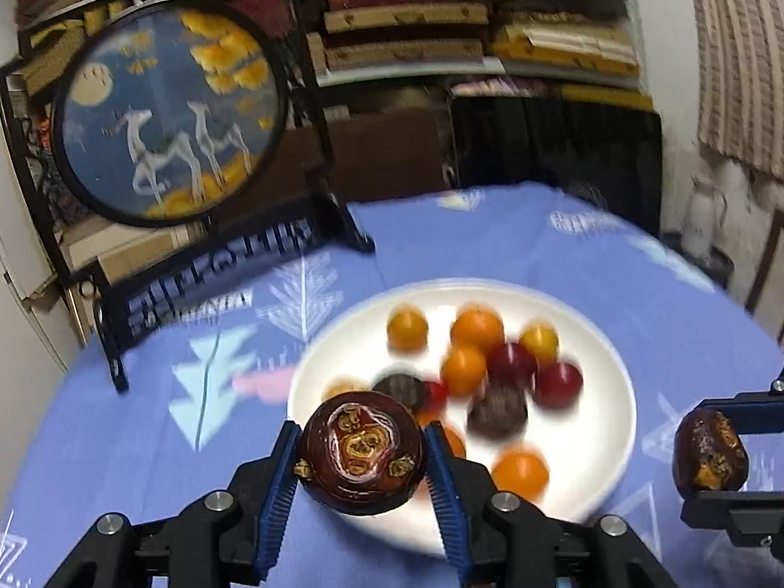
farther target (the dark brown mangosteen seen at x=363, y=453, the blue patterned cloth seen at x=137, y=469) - the blue patterned cloth
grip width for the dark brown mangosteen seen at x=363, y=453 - 3.9 centimeters
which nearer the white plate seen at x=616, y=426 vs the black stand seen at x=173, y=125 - the white plate
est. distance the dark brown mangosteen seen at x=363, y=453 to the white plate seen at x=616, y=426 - 20.5 centimeters
